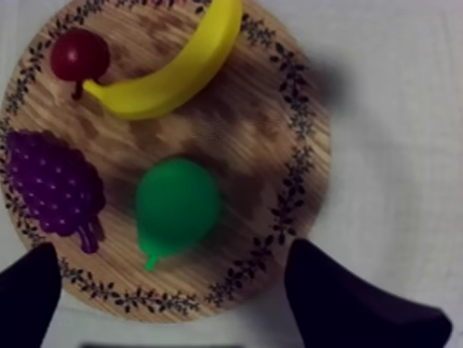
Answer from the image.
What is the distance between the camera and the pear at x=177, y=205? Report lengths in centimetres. ~24.4 centimetres
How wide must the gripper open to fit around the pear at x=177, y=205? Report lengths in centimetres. ~6.4 centimetres
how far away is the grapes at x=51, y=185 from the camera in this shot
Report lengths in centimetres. ~26.9 centimetres
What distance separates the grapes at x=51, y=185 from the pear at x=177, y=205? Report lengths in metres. ~0.104 metres
